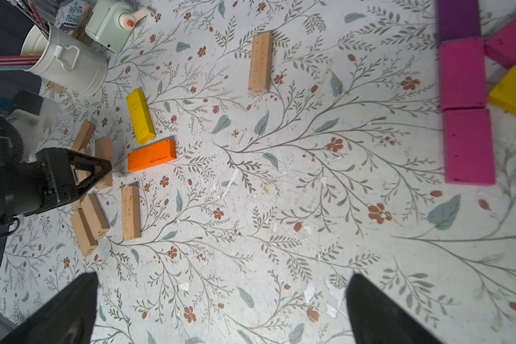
- If this photo were flipped top-to-bottom, which side of the slanted pink block at x=467, y=123 would the slanted yellow block at x=143, y=128 be on: right or left?
= left
- With x set to the plain block at x=462, y=72's center column, would img[:, :x] contain the slanted yellow block at x=143, y=128's center?
= yes
- Does dragging the slanted pink block at x=467, y=123 rightward take it away from the middle of the image?
= yes
- Would the plain block at x=462, y=72 get closer to the centre if the camera's view shifted right?
= yes
- Consider two claims. First: the slanted pink block at x=467, y=123 is farther from the lens than the slanted yellow block at x=143, y=128. Second: the slanted yellow block at x=143, y=128 is farther from the lens than the slanted pink block at x=467, y=123. Which one is correct, the second claim or the first claim?
= the second claim
